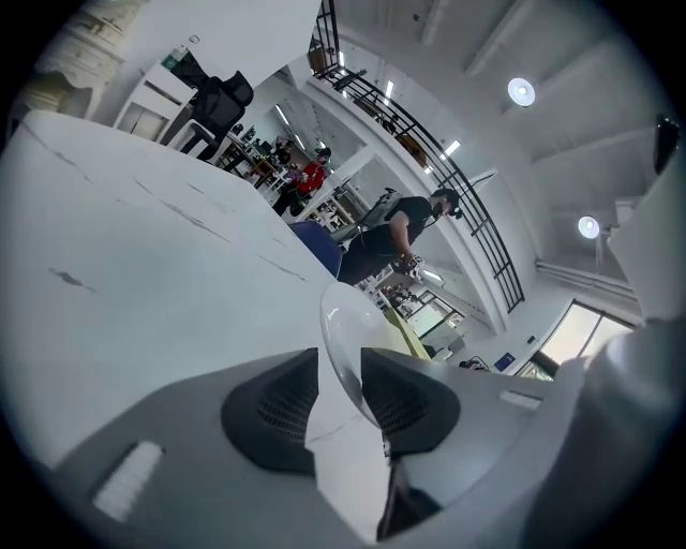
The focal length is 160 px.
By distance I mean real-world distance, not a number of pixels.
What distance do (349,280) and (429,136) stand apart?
3.530m

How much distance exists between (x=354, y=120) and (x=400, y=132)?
40.90 inches

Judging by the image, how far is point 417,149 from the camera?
2.726 m

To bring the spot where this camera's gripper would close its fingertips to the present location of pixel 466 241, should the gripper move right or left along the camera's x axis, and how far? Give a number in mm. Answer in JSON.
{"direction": "right", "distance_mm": 2358}

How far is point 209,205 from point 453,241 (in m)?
3.460

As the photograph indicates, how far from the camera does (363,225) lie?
120.9cm

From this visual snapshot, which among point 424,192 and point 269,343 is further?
point 424,192

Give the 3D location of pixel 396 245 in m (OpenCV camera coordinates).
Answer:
(0.353, -0.177, 1.030)

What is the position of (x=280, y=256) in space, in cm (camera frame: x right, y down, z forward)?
(-14.1, -3.4, 35.5)

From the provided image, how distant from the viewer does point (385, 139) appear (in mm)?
2364

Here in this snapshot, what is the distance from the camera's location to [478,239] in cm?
281.7

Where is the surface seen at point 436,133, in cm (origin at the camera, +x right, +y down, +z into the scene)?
(290.2, -426.2, 366.8)

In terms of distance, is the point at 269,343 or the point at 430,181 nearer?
the point at 269,343

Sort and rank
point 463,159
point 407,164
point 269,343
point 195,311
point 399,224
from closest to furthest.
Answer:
point 195,311 < point 269,343 < point 399,224 < point 407,164 < point 463,159

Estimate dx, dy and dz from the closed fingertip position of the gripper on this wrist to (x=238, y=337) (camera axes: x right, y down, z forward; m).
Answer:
(-0.115, 0.014, 0.034)

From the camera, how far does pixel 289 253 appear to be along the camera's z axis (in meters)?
0.414

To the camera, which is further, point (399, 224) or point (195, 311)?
point (399, 224)

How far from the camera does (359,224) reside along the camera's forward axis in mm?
1228

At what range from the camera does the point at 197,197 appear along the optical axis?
22.4 cm

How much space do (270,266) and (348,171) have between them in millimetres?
2890

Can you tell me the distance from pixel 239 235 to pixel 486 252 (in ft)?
13.861

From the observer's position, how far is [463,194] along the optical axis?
271.4 cm

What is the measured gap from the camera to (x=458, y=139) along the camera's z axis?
323.1cm

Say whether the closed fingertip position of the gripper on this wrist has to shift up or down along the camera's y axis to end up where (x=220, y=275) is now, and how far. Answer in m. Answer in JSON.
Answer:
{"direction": "up", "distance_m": 0.049}

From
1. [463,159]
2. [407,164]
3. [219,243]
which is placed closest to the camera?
[219,243]

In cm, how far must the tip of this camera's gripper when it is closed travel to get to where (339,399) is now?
14.3

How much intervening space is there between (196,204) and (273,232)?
220 mm
